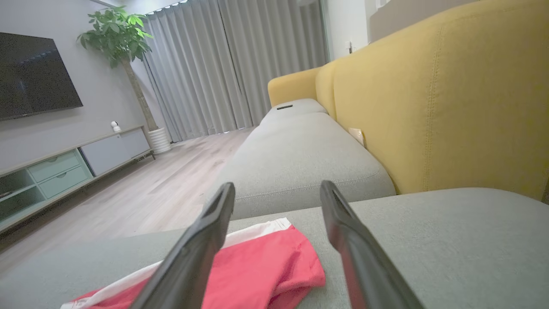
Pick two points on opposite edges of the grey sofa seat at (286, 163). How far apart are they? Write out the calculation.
Actual size ~ 50.7 cm
Edges: (219, 174), (367, 151)
Size in pixels = sqrt((367 - 219)**2 + (174 - 151)**2) = 150 px
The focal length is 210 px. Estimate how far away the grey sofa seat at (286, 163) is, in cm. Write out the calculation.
Distance = focal length * actual size / size in pixels = 210 * 50.7 / 150 = 71.0 cm
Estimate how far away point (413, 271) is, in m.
0.233
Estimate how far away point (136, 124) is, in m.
3.219
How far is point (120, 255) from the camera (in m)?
0.393
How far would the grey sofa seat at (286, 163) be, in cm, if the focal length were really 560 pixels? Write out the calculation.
Distance = focal length * actual size / size in pixels = 560 * 50.7 / 150 = 189.3 cm
